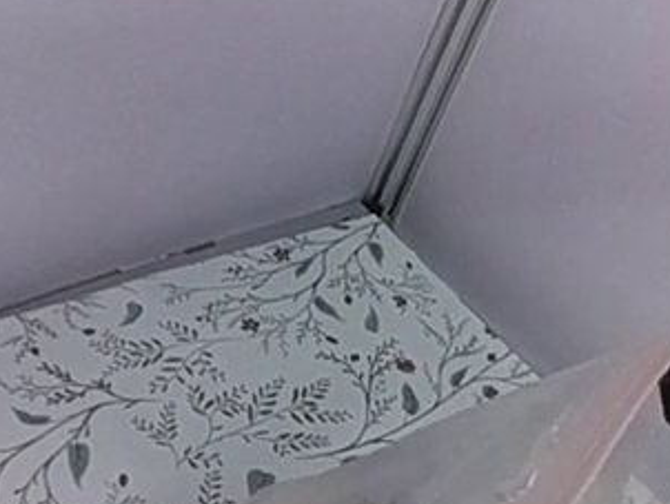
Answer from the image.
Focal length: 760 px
Input: Say which is more distant from the camera: the metal corner post at x=473, y=3 or the point at x=657, y=9.
Output: The metal corner post at x=473, y=3 is more distant.
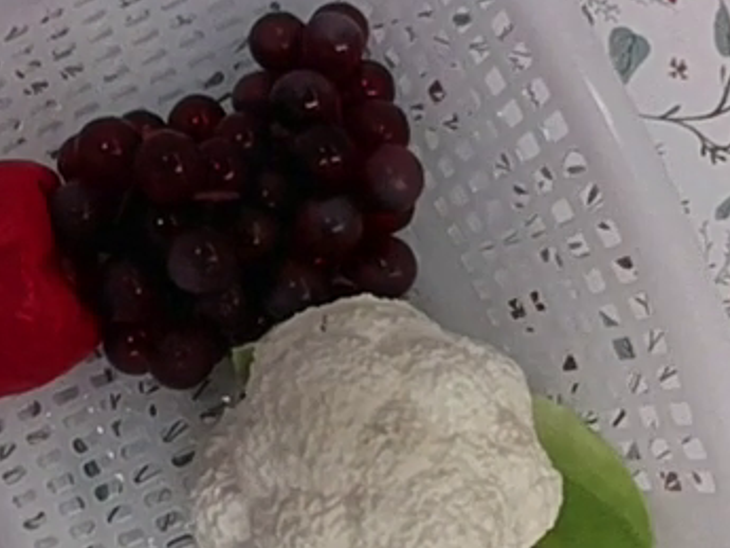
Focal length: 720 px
Input: Say which is more distant from the camera: the point at x=314, y=299 or the white basket at x=665, y=337.
Output: The point at x=314, y=299 is more distant.
